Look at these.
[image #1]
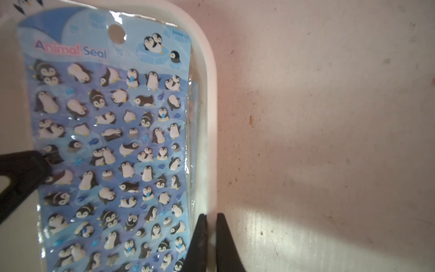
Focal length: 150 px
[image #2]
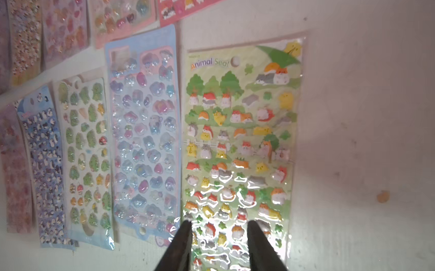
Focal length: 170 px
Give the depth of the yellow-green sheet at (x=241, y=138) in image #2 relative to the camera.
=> About 14.2 cm
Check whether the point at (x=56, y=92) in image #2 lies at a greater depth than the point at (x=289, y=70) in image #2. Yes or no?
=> Yes
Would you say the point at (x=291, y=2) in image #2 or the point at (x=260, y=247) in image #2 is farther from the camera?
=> The point at (x=291, y=2) in image #2
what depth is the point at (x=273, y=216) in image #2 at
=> About 13.4 cm
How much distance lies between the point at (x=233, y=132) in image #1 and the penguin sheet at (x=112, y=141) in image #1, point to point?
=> About 9.8 cm
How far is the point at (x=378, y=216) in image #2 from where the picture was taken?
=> About 10.9 cm
